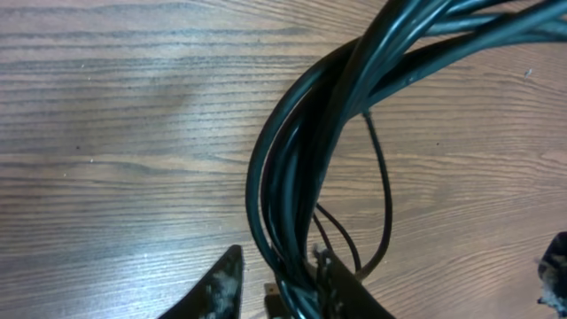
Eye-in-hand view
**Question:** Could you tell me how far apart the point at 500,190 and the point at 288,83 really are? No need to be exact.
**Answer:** 17 inches.

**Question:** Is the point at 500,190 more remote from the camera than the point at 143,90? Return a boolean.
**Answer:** True

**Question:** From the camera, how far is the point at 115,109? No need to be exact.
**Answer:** 8 inches.

